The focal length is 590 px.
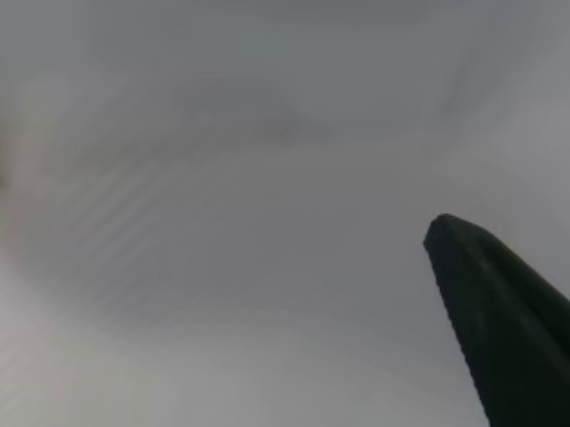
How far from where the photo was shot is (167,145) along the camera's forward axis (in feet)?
0.413

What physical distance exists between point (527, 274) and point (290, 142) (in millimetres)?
56

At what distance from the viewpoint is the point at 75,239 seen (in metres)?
0.131

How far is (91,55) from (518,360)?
0.295 ft

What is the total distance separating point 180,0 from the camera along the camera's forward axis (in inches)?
4.33

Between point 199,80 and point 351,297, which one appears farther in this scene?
point 351,297

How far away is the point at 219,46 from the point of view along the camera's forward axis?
11.7cm

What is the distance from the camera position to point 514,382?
0.317 ft

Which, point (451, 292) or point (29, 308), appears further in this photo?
point (29, 308)

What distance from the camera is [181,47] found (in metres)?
0.115

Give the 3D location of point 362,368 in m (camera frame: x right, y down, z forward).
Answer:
(0.024, 0.050, 0.194)

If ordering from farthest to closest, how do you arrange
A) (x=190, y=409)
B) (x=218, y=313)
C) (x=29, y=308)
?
1. (x=190, y=409)
2. (x=218, y=313)
3. (x=29, y=308)

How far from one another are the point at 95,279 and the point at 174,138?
0.042m

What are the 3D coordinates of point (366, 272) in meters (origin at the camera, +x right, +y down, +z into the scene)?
(0.021, 0.016, 0.168)

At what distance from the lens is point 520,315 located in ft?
0.316

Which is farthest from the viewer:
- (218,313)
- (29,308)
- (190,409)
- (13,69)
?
(190,409)

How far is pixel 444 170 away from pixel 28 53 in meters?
0.101

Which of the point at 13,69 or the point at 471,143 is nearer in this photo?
the point at 13,69

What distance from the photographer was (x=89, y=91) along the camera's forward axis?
11.3 cm

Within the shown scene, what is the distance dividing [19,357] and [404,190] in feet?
0.358

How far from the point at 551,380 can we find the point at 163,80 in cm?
8.4

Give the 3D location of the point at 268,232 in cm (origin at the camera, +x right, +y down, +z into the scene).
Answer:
(-0.5, 0.5, 14.9)

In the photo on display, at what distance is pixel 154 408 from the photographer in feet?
0.572
